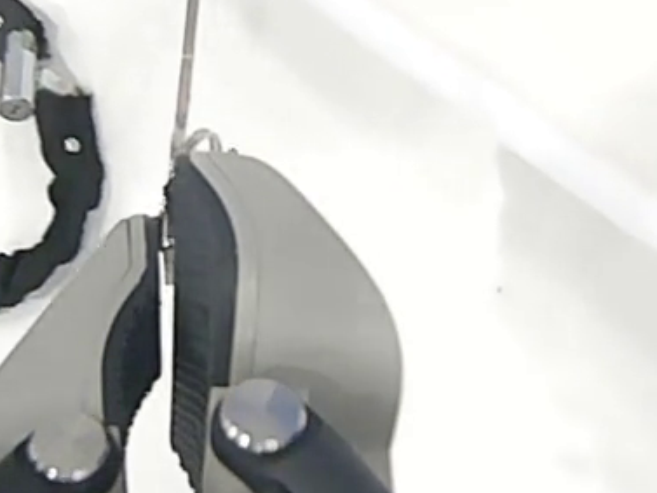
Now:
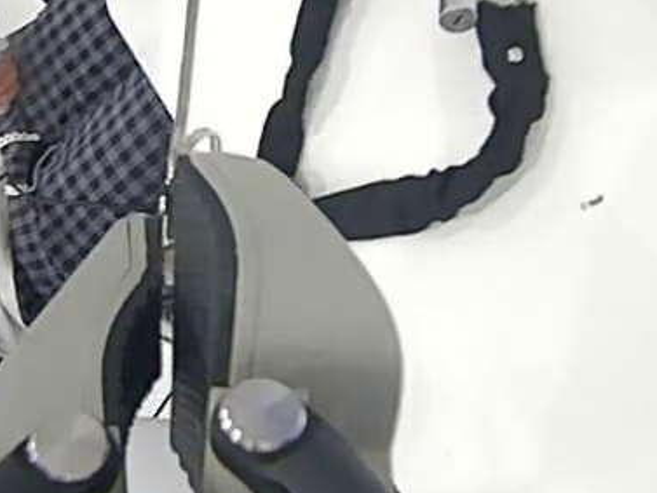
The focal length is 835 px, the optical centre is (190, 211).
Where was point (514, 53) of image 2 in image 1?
[72, 143]
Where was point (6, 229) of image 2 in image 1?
out of view
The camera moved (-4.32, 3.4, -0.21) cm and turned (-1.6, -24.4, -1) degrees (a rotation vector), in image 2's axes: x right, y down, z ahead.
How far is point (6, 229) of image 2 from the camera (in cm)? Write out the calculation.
Same point in image 1: out of view, so can't triangulate
Depth ~ 96.7 cm
